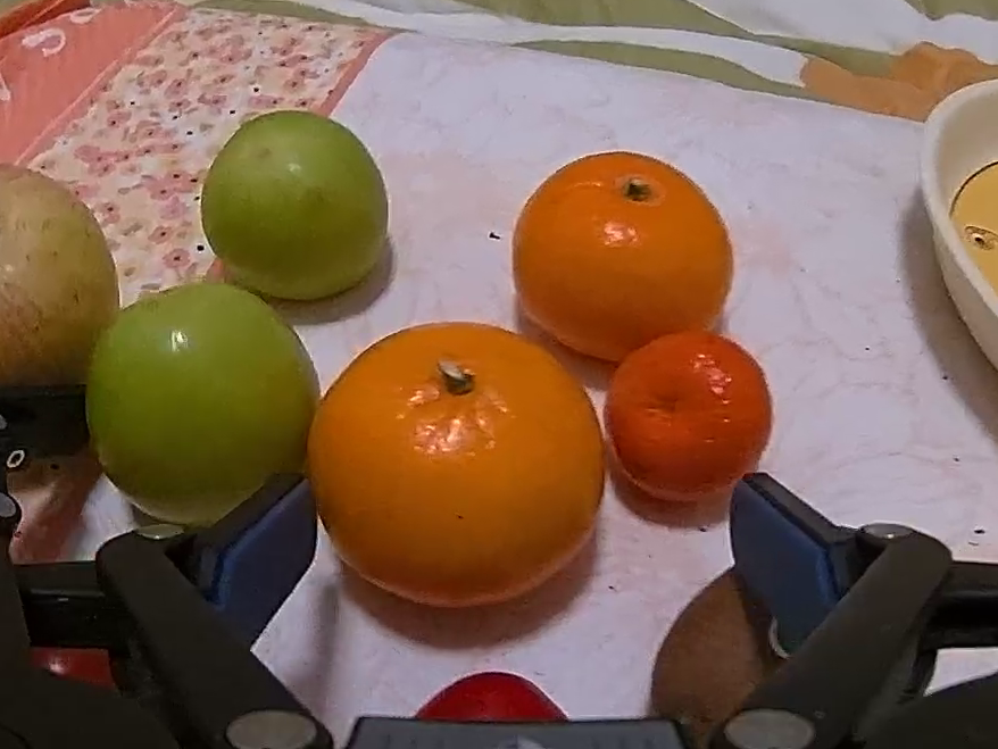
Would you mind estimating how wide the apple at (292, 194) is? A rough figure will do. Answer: Approximately 5 centimeters
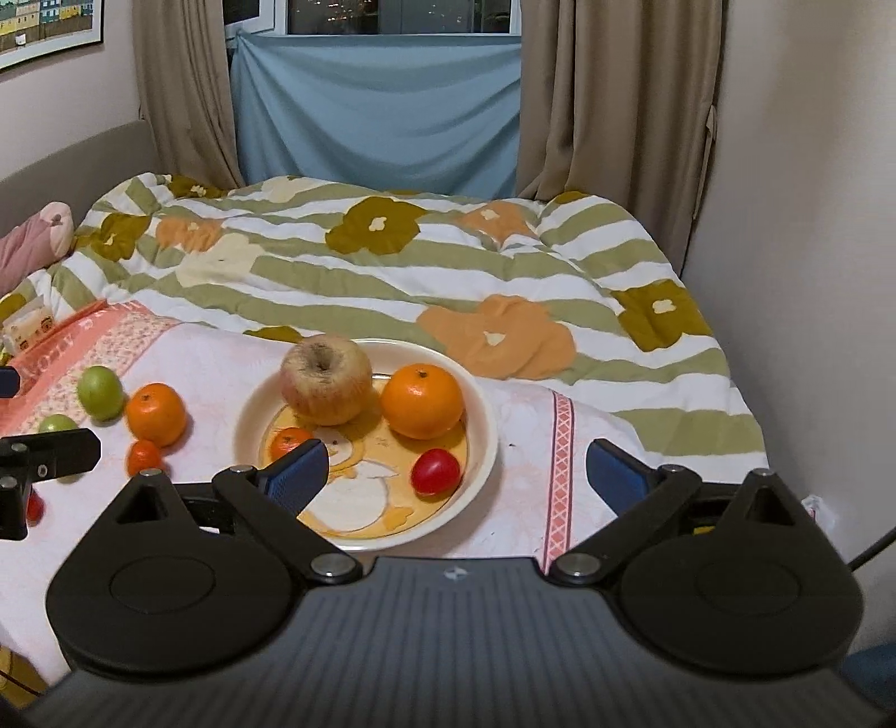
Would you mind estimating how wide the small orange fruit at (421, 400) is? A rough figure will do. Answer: Approximately 6 centimeters
